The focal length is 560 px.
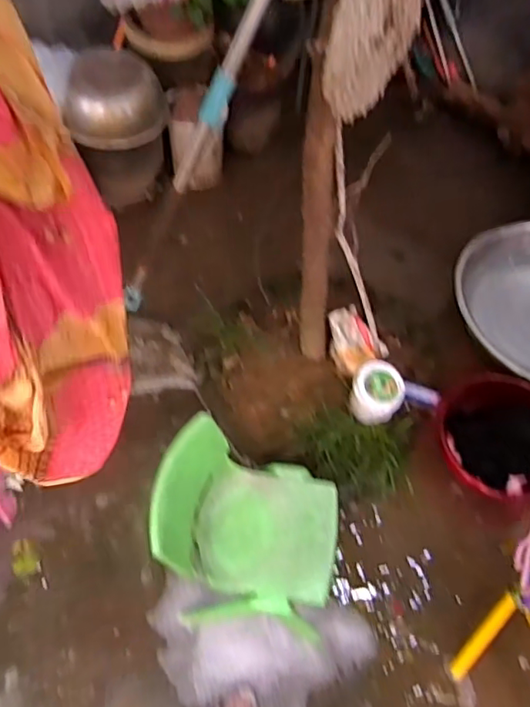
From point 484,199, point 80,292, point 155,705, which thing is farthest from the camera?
point 484,199

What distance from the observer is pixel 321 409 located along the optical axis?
4.875ft

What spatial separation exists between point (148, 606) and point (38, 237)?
3.399 ft

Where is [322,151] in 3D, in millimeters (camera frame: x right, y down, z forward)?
(108, -379, 1058)

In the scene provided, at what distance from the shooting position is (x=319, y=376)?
1527 mm

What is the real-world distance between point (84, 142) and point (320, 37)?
1038 mm

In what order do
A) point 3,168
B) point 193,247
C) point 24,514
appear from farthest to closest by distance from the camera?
point 193,247, point 24,514, point 3,168

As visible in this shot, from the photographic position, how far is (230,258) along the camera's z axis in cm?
187.9

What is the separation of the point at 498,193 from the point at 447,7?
70.7 cm

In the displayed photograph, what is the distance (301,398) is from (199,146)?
76.8 cm

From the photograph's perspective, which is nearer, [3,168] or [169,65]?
[3,168]

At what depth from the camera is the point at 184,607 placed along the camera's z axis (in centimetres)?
127.7

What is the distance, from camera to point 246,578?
3.992 ft

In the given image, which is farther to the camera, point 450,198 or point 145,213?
point 450,198

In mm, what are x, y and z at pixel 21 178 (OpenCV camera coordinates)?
(-203, -146, 470)

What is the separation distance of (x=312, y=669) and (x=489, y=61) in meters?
2.098

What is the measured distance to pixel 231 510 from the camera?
4.034 ft

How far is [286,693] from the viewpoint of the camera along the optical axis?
123.4 cm

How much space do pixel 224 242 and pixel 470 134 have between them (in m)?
1.082

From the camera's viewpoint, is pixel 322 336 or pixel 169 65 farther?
pixel 169 65

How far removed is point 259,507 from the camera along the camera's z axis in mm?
1246

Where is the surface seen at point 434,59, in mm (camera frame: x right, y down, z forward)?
(661, -1148, 2203)

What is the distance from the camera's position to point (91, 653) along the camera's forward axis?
4.118ft
